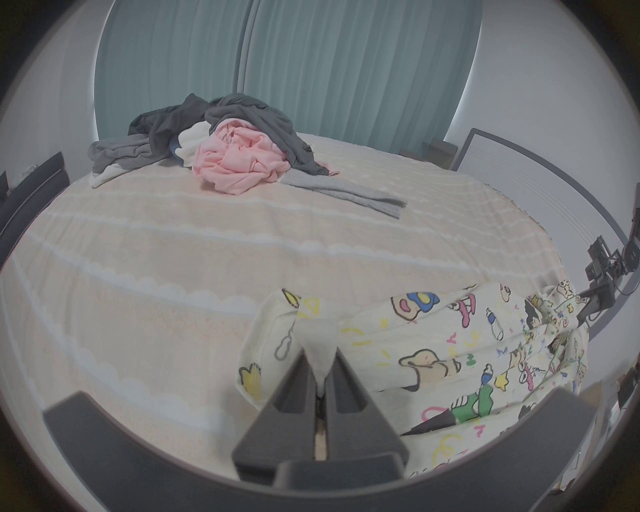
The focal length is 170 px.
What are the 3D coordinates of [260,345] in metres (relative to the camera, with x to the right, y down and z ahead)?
(-0.037, 0.055, 0.097)

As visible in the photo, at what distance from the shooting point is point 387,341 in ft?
0.329

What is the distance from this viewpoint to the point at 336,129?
1.130 m

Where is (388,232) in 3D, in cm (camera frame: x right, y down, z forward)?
(9.9, -3.4, 23.6)

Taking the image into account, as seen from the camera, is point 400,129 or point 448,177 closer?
point 448,177

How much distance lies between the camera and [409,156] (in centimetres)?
127.2

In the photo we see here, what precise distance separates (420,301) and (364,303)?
4.6 centimetres

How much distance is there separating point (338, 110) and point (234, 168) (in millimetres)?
1259

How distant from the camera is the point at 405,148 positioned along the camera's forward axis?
1.336 metres

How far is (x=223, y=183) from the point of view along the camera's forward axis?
0.220 meters

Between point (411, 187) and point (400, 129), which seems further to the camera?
point (400, 129)

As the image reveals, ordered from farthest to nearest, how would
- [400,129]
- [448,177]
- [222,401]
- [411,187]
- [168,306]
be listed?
[400,129]
[448,177]
[411,187]
[168,306]
[222,401]

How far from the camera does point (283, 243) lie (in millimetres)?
176

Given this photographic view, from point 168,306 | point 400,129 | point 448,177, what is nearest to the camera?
point 168,306

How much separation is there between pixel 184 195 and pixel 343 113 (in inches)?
52.27

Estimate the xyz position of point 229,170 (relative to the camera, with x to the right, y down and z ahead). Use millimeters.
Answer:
(-135, -127, 225)

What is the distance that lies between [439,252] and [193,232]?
324 millimetres

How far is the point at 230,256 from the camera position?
0.489ft

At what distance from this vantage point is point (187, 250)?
142mm

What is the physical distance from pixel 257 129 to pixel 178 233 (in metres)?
0.226

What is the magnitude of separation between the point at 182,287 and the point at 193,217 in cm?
10.4

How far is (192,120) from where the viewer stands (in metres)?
0.246

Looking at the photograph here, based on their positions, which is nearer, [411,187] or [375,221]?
[375,221]
